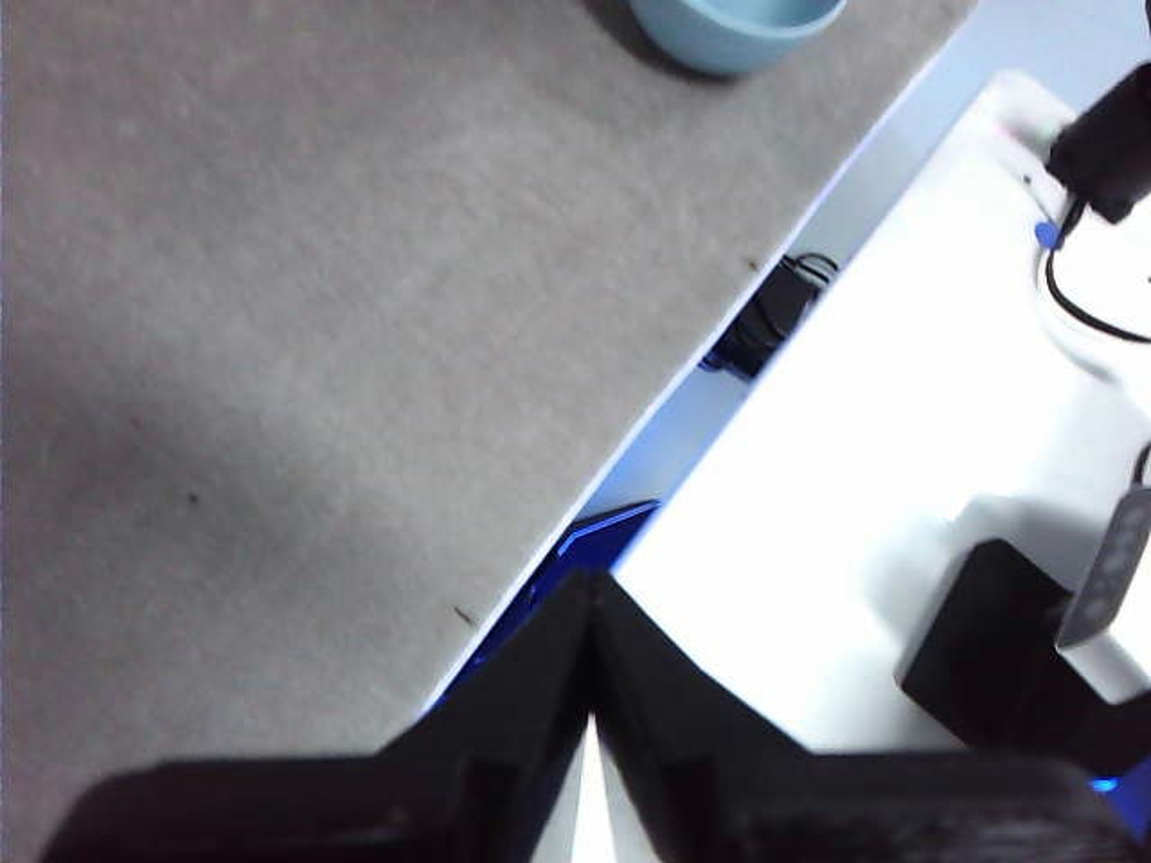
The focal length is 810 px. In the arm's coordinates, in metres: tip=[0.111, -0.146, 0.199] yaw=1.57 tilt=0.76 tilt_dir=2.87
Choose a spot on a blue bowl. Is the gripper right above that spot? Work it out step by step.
Blue bowl: at (722, 36)
Where the gripper would land: (467, 699)
Offset right in the picture ≈ 0.101 m
Offset up in the picture ≈ 0.293 m
Picture right, in the arm's axes = (cos(yaw), sin(yaw)) = (cos(1.57), sin(1.57)) = (0.001, 1.000)
Picture up, in the arm's axes = (-sin(yaw), cos(yaw)) = (-1.000, 0.001)
Move = offset right × picture right + offset up × picture up = 0.101 × (0.001, 1.000) + 0.293 × (-1.000, 0.001) = (-0.293, 0.101) m
Target = tip + move = (0.111, -0.146) + (-0.293, 0.101) = (-0.182, -0.045) m
Length of the move = √((-0.293)² + 0.101²) = 0.310 m
Lined up (within 0.02 m)? 0.310 ≥ 0.02, so no
